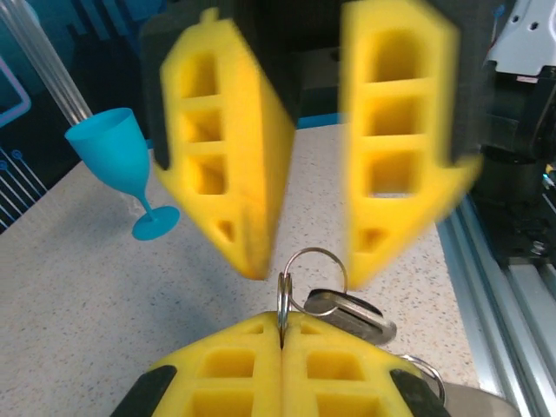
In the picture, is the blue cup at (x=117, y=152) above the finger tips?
Yes.
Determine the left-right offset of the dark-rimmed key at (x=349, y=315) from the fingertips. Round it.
Right 2 cm.
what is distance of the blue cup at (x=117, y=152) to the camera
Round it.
40 cm.
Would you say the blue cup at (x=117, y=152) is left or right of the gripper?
Left.
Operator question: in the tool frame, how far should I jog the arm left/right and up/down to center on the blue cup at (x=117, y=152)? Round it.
Left 20 cm, down 5 cm.
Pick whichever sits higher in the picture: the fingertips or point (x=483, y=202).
Point (x=483, y=202).
